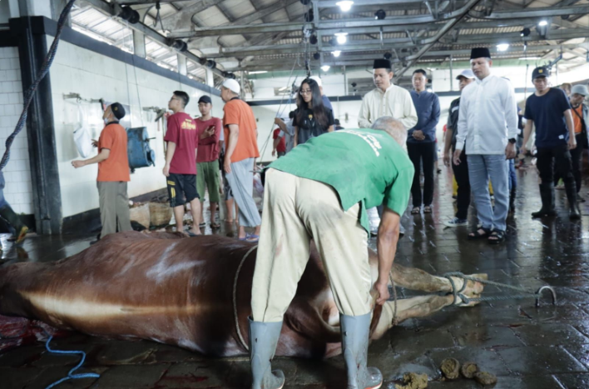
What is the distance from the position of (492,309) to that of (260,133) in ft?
63.9

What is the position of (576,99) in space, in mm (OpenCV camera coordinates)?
(4588, -1541, 7957)

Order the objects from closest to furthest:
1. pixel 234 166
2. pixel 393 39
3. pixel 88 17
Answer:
pixel 234 166
pixel 88 17
pixel 393 39

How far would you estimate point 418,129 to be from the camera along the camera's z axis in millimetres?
6707

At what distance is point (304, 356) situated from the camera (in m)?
2.58

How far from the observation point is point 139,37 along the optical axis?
10.8m

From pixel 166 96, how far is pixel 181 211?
22.3 feet

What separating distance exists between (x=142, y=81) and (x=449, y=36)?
10117 millimetres

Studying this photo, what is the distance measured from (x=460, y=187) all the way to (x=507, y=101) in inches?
59.1

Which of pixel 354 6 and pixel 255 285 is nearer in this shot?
pixel 255 285

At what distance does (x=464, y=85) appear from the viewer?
6.29m

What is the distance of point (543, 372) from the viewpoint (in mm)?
2330

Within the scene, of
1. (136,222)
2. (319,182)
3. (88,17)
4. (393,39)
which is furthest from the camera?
(393,39)

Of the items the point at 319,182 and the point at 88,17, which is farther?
the point at 88,17

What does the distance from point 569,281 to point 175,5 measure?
10586mm

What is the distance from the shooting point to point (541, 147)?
246 inches

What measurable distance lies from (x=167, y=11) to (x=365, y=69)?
12016mm

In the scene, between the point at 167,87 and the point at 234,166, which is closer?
the point at 234,166

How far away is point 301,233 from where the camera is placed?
7.14ft

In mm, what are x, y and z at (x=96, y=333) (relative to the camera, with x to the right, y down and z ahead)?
(-1172, 824, 2906)

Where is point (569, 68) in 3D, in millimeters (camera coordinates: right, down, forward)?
(13418, -6131, 23906)

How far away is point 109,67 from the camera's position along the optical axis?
8.69 m

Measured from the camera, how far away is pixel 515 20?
40.5 ft
